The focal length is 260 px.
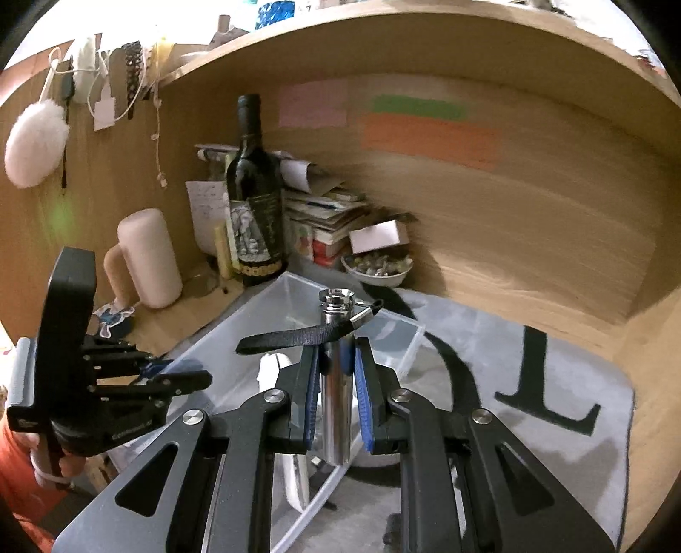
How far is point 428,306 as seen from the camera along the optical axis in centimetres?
35.3

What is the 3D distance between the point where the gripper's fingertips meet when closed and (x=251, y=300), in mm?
148

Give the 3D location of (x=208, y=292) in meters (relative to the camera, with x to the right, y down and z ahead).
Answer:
(-0.209, 0.017, 0.405)

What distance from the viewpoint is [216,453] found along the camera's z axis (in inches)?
2.53

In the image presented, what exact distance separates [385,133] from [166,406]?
421 millimetres

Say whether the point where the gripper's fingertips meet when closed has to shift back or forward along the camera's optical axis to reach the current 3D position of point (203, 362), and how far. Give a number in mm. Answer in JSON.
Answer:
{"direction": "forward", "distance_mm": 81}

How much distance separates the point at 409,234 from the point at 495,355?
230mm

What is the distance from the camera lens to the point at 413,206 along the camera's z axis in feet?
1.257

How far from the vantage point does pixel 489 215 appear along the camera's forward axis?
323 mm

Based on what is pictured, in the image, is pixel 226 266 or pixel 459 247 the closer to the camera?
pixel 459 247

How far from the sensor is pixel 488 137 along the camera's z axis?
269 mm

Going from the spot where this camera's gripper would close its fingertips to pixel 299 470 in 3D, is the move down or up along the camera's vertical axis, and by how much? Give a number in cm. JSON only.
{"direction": "down", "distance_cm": 10.5}

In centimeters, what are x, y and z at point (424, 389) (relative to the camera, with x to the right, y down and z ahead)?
(9.7, 11.3, 25.0)

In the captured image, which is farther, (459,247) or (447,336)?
(459,247)

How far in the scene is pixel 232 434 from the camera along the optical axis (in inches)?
2.41

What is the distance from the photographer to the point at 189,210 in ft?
1.352

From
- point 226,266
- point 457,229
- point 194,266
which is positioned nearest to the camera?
point 457,229

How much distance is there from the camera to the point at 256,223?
0.312 metres

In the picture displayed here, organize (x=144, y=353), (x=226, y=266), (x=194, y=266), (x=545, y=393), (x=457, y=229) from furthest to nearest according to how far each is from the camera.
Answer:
(x=194, y=266), (x=226, y=266), (x=457, y=229), (x=545, y=393), (x=144, y=353)

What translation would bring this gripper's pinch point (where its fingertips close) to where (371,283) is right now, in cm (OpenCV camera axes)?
(5.2, -3.5, 23.8)

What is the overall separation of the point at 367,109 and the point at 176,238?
388mm

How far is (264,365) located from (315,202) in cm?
23.1

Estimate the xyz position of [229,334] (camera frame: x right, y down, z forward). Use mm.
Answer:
(-99, 50, 233)

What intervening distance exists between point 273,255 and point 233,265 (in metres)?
0.116

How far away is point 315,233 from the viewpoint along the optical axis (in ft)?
1.230

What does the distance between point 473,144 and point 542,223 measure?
14.7 cm

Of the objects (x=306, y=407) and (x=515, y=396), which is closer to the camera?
(x=306, y=407)
